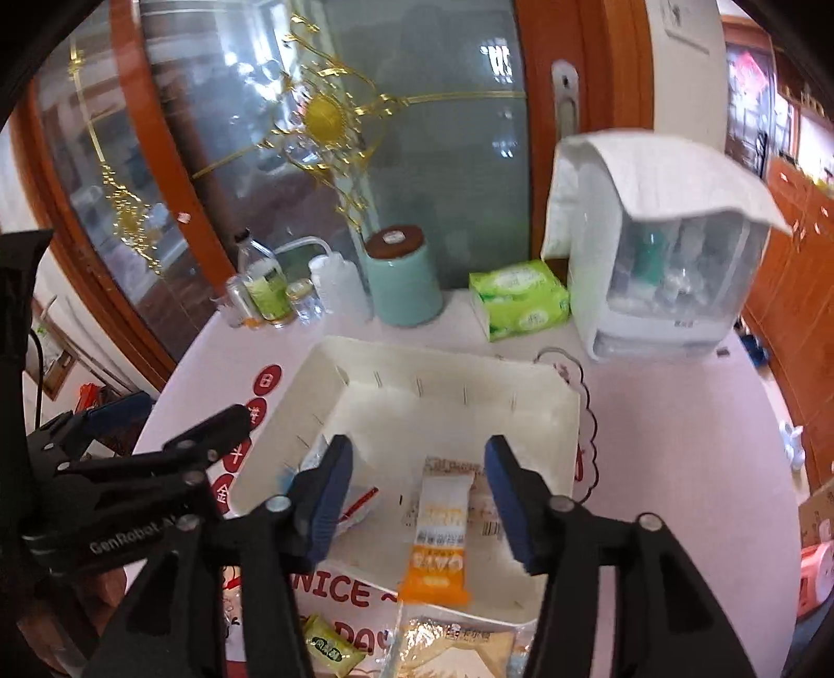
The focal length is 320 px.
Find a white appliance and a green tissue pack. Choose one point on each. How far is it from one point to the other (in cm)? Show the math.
White appliance: at (635, 262), depth: about 29.3 cm
Green tissue pack: at (522, 298), depth: about 41.7 cm
Gap in the image plane: about 11.0 cm
Depth gap = 41.7 - 29.3 = 12.4 cm
Straight-line distance = sqrt(gap in the image plane^2 + depth gap^2) = sqrt(11.0^2 + 12.4^2) = 16.6 cm
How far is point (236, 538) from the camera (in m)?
0.07
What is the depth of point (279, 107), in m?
0.34
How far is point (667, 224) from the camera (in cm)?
23.9
